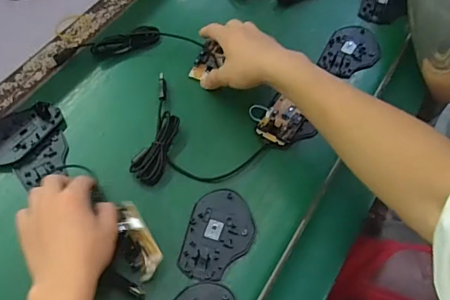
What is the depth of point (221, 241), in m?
0.47
